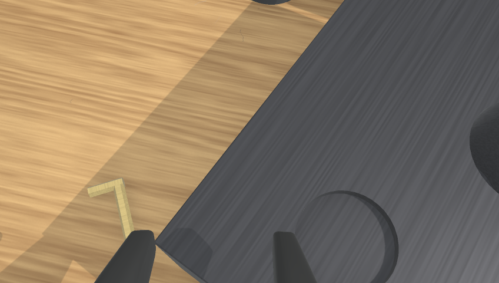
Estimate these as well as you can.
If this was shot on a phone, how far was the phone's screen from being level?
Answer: approximately 23 deg
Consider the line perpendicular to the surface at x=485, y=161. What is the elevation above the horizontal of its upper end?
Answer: approximately 0 deg
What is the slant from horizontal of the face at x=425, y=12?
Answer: approximately 0 deg
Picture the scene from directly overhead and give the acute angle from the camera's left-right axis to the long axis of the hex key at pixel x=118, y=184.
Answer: approximately 71 deg
